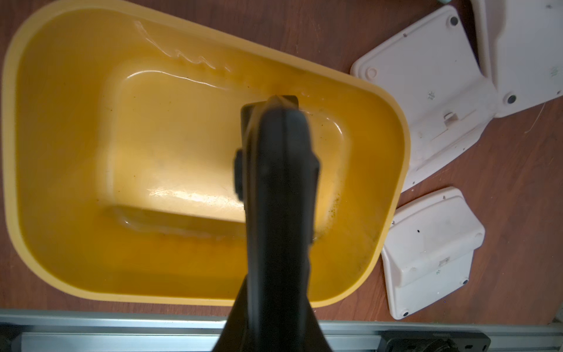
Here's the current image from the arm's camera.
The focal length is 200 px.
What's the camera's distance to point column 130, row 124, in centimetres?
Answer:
16.3
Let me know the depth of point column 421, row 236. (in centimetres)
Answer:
23.6
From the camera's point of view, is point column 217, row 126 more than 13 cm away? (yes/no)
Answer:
Yes.
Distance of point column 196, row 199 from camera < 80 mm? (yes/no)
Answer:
No.
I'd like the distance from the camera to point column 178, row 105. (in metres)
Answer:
0.168
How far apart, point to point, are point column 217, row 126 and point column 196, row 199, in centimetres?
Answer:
6.6
